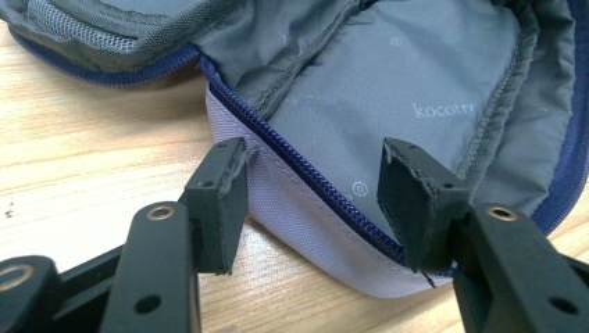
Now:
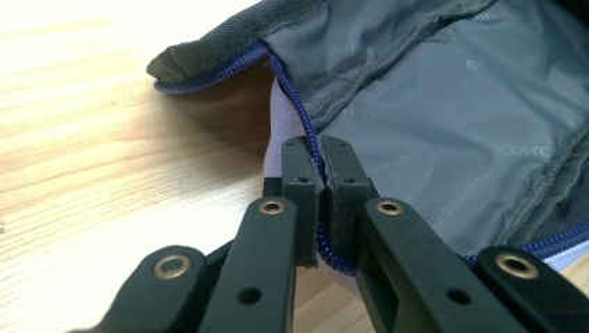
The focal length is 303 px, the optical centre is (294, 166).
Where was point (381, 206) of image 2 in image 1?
on the gripper
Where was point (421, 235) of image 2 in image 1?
on the gripper
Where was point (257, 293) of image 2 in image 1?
on the gripper
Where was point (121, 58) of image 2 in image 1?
hidden
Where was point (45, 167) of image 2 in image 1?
[71, 139]
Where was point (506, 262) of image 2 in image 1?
on the gripper
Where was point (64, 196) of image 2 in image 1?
[89, 179]
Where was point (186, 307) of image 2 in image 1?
on the gripper
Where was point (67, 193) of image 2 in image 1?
[93, 176]
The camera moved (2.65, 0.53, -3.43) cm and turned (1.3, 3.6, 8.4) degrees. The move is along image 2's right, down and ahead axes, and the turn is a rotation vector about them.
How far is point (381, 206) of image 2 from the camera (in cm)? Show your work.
Match in image 1: it moves with the camera, so can't triangulate
Estimated depth ≈ 7.8 cm
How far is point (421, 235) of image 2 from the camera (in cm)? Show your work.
Match in image 1: it moves with the camera, so can't triangulate
Estimated depth ≈ 6.7 cm
